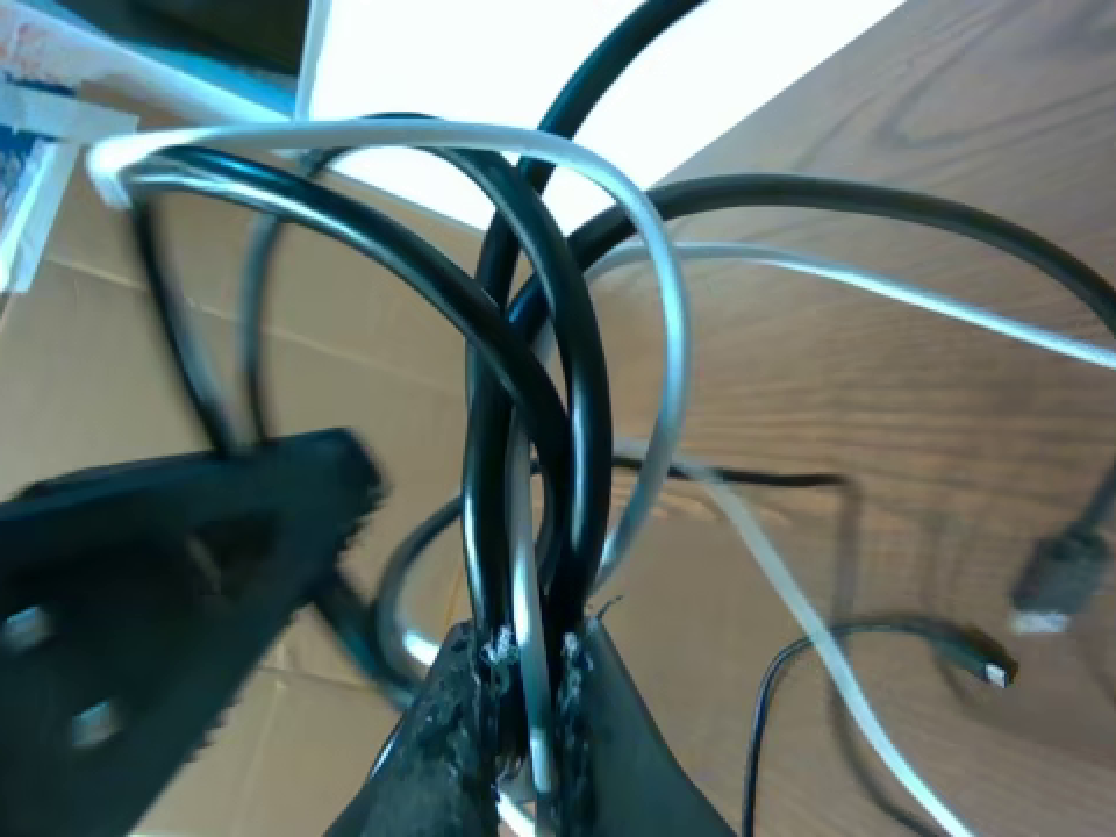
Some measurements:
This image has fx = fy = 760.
In real life, the small plug located at x=1059, y=584 is about 43mm long.
The depth at the small plug located at x=1059, y=584 is 287mm.
